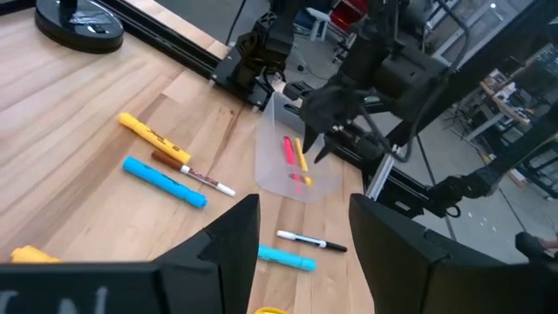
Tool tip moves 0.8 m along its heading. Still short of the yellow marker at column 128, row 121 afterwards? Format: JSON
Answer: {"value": false}
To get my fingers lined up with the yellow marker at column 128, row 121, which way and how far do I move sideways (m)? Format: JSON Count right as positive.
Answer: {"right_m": -0.238}
